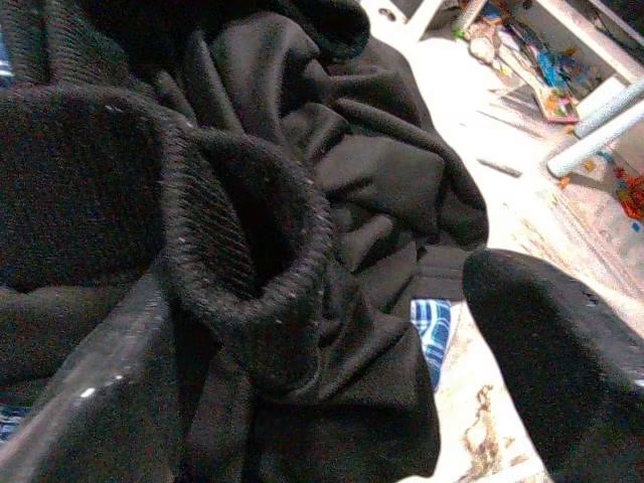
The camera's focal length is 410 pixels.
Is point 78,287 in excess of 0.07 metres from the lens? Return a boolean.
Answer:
true
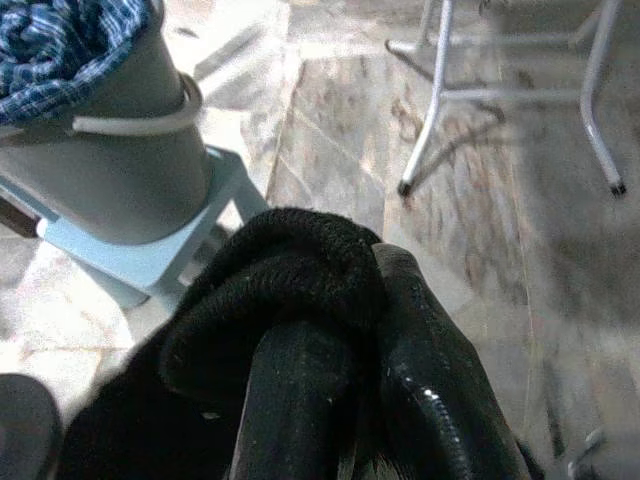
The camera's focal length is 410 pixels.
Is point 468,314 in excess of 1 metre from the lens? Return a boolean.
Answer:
false
